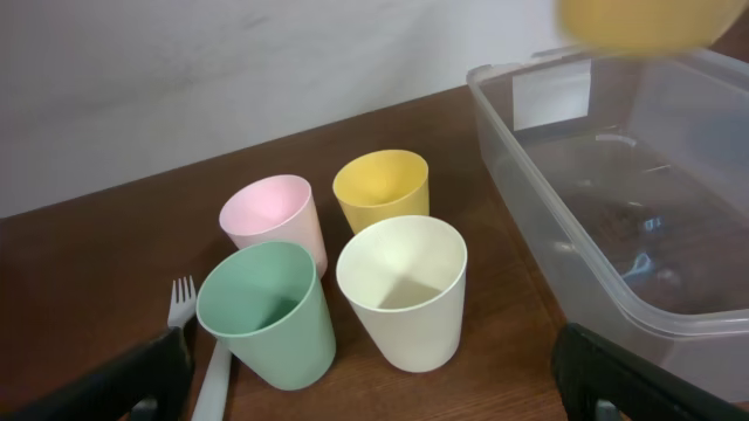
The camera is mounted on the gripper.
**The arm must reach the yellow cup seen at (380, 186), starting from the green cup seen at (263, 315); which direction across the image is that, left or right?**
Right.

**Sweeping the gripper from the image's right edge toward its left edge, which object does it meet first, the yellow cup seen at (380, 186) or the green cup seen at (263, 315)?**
The yellow cup.

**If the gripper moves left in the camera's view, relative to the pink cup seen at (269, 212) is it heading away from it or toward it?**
Toward it.

